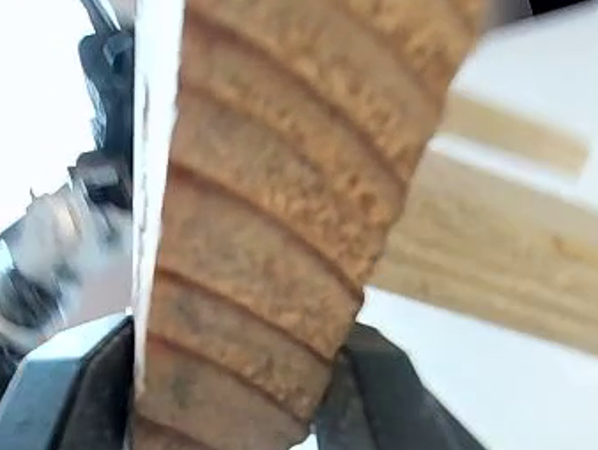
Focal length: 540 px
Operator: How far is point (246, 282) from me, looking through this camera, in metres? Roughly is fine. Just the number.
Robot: 0.07
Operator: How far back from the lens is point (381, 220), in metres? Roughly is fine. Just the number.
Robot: 0.07
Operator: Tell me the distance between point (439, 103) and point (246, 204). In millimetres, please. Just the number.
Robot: 27
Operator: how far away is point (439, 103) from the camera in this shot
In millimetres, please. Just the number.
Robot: 72
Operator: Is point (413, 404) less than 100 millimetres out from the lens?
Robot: Yes.
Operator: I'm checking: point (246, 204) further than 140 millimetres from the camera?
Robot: No.
